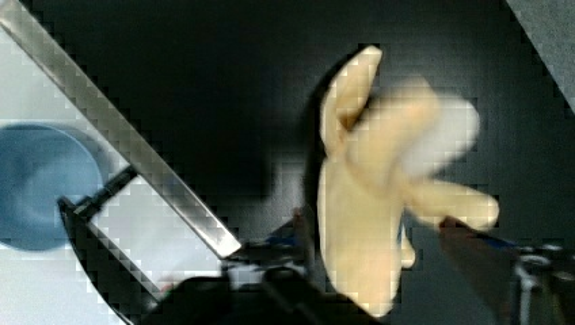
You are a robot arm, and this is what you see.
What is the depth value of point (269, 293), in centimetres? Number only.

10.5

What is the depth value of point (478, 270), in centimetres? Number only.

14.4

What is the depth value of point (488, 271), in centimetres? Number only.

13.7

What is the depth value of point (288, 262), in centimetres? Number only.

11.6

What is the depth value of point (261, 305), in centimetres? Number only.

10.5

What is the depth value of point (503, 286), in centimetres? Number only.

12.7

